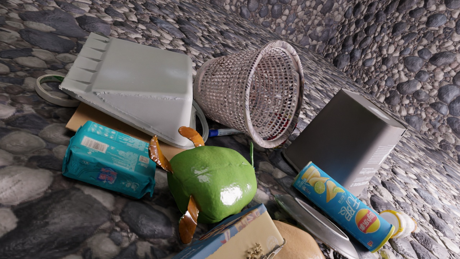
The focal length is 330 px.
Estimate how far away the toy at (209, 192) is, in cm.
52.5
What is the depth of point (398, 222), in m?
0.74
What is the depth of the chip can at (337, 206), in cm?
69.9
